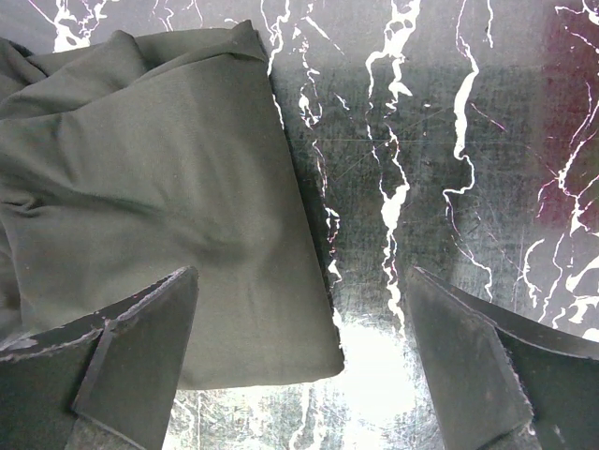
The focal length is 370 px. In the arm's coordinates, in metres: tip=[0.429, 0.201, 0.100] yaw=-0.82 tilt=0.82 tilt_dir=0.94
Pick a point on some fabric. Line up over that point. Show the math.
Fabric: pixel (146, 166)
Where the gripper would land: (328, 250)
Error right in the picture: about -0.095 m
Error up in the picture: about 0.052 m
Picture right, in the arm's axes = (cos(yaw), sin(yaw)) = (cos(-0.82), sin(-0.82)) = (0.682, -0.731)
Picture up, in the arm's axes = (-sin(yaw), cos(yaw)) = (0.731, 0.682)
Move = error right * picture right + error up * picture up = -0.095 * (0.682, -0.731) + 0.052 * (0.731, 0.682) = (-0.027, 0.105) m
Goal = tip + move = (0.429, 0.201) + (-0.027, 0.105) = (0.402, 0.306) m
Distance to move = sqrt((-0.027)^2 + 0.105^2) = 0.108 m
Lined up to begin with (within 0.02 m)? 0.108 >= 0.02, so no
